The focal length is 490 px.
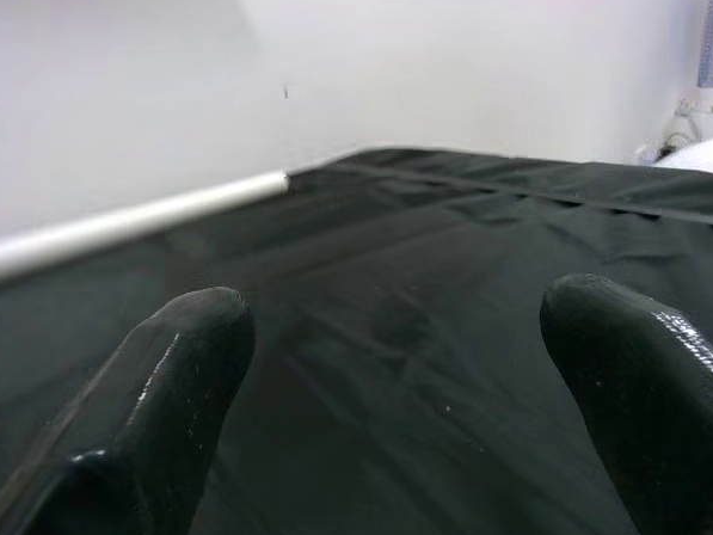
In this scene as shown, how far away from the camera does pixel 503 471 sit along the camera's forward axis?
7.21 inches

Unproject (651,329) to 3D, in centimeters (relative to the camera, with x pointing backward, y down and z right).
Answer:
(-7.2, 0.9, 4.4)

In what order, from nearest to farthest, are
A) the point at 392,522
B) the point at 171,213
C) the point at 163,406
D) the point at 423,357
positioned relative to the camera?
the point at 163,406 → the point at 392,522 → the point at 423,357 → the point at 171,213

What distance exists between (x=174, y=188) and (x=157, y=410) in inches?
22.31

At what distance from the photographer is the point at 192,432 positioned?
7.1 cm

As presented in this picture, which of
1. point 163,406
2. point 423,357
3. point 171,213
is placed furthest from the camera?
point 171,213

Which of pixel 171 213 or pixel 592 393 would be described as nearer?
pixel 592 393

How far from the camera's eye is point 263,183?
0.570 meters

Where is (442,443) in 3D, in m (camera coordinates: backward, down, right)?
(-0.201, 0.073, 0.036)

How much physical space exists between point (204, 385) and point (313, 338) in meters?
0.212

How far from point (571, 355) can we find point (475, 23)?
853 millimetres

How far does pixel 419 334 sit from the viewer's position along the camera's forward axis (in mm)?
273

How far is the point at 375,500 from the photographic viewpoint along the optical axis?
0.590ft

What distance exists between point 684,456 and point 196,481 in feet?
0.227

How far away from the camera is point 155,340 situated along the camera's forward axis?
0.072 m

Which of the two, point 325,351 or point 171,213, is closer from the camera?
point 325,351

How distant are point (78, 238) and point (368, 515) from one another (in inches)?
16.56

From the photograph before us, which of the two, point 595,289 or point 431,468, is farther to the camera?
point 431,468

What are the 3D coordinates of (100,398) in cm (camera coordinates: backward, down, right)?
(-6.2, 1.7, -3.2)

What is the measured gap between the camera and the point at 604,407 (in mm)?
80

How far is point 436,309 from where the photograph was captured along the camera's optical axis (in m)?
0.294

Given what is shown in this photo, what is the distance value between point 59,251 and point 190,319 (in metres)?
0.464

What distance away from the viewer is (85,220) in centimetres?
48.3
